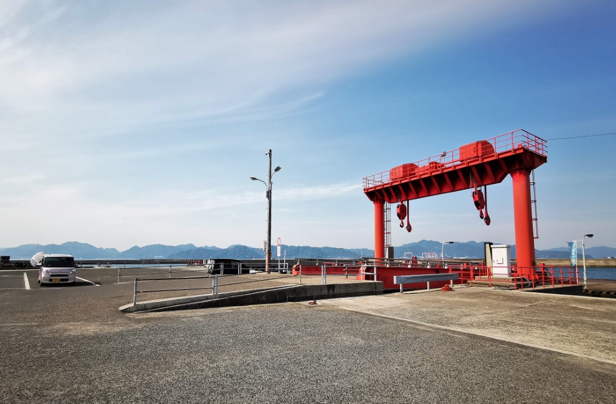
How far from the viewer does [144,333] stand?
25.8ft

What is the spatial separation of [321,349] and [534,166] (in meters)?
21.6

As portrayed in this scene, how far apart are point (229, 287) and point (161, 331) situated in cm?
828

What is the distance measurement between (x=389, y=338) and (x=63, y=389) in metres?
5.69

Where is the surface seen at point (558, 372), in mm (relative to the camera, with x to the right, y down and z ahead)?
(3842, 2621, 5419)

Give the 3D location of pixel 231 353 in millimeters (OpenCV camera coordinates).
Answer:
(-1365, 2711, 6343)

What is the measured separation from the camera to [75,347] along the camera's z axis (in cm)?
667

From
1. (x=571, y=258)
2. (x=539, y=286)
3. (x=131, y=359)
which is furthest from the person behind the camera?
(x=571, y=258)

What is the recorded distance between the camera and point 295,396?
175 inches

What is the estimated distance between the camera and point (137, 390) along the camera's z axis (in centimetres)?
464

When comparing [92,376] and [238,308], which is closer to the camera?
[92,376]

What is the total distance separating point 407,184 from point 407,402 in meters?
26.6

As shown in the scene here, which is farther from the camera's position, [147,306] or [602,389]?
[147,306]

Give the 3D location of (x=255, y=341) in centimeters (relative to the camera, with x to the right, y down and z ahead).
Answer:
(-107, 285, 723)

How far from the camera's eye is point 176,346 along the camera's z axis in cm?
682

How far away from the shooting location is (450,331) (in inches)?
322

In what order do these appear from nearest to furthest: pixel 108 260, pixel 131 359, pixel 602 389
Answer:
pixel 602 389 → pixel 131 359 → pixel 108 260

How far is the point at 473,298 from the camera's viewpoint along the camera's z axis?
46.8ft

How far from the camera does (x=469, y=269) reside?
873 inches

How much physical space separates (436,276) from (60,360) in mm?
15898

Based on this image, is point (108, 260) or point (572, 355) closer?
point (572, 355)

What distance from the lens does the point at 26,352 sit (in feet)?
20.7

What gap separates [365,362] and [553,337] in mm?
4713
